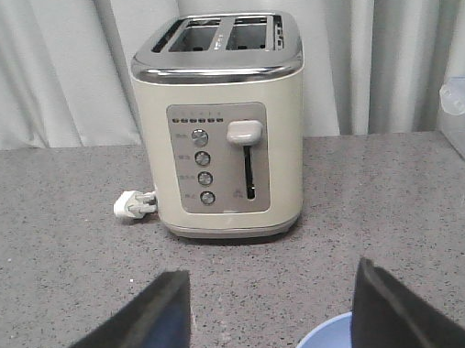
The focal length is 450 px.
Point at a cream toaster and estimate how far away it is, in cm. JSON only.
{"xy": [217, 78], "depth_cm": 35.8}
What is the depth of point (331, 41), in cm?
60.4
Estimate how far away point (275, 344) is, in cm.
35.2
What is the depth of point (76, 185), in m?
0.573
